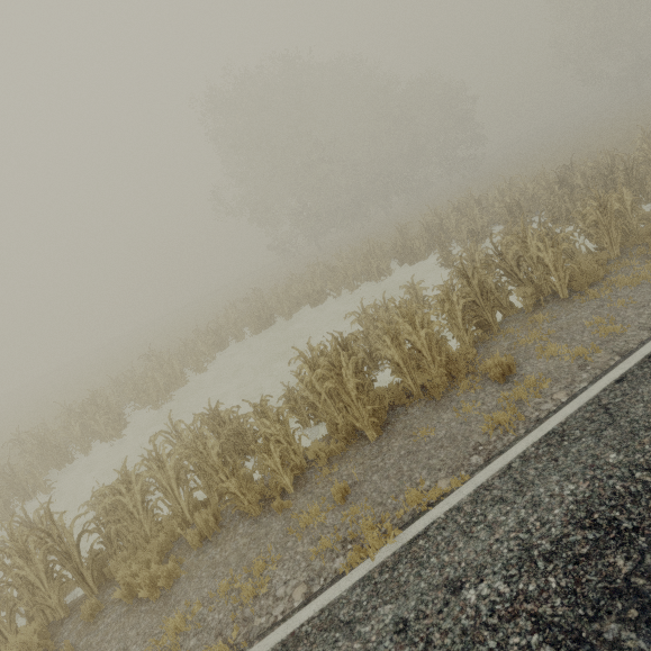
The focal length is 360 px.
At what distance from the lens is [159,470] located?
7.45 m

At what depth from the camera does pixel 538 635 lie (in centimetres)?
299

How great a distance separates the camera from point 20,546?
6.20m

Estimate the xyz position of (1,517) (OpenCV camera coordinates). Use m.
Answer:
(-10.13, 6.01, 11.58)

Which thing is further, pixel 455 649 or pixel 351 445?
pixel 351 445

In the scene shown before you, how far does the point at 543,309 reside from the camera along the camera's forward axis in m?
8.11

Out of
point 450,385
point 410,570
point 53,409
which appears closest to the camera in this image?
point 410,570

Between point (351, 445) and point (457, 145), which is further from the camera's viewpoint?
point (457, 145)

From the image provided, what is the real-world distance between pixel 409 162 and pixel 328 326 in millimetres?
27897

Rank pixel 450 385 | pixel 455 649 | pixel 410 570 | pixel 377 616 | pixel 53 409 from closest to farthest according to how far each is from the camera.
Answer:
pixel 455 649
pixel 377 616
pixel 410 570
pixel 450 385
pixel 53 409

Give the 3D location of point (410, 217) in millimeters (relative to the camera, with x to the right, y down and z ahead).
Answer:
(7518, -9515, 31327)

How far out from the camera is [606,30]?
108 feet

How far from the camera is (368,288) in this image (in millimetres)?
19240

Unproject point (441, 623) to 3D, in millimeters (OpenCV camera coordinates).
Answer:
(1098, 2817, 3415)

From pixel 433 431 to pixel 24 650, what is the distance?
7012mm

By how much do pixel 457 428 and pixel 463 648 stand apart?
10.4ft

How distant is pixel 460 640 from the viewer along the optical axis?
3.22 metres

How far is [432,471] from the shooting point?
5.38 metres

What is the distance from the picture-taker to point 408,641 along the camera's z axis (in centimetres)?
341

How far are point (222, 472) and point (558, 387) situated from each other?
6.27 m

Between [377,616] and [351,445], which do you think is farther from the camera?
[351,445]
